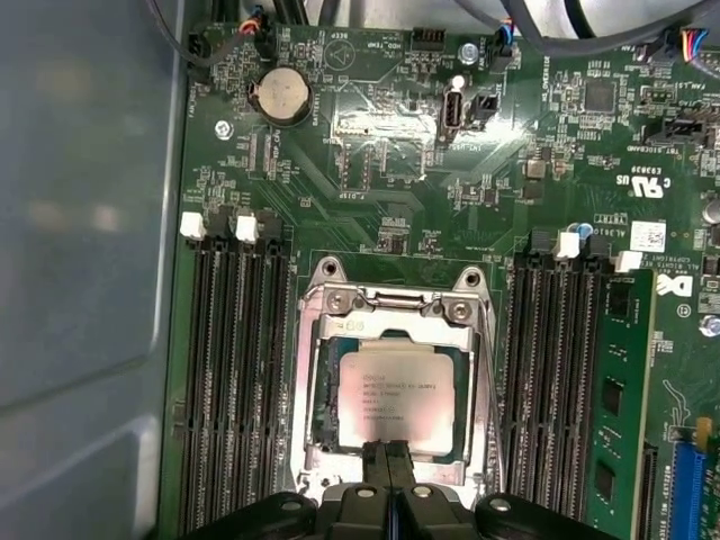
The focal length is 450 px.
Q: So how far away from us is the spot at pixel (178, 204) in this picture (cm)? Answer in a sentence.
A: Along the camera's viewing axis, the spot at pixel (178, 204) is 17.9 cm out.
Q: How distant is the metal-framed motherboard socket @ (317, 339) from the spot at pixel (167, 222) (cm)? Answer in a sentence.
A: A straight line from the spot at pixel (167, 222) to the metal-framed motherboard socket @ (317, 339) would be 7.4 cm long.
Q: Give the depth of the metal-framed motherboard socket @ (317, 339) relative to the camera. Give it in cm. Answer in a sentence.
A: The metal-framed motherboard socket @ (317, 339) is at a depth of 17.4 cm.
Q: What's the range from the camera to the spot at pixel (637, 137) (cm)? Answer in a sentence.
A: The estimated depth of the spot at pixel (637, 137) from the camera is 17.1 cm.
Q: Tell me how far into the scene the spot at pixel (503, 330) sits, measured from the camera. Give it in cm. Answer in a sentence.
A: In camera coordinates, the spot at pixel (503, 330) has a depth of 17.2 cm.
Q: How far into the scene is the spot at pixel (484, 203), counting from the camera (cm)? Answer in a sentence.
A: Measured from the camera, the spot at pixel (484, 203) is 17.4 cm away.
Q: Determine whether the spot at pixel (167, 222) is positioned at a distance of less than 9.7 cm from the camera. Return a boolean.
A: False
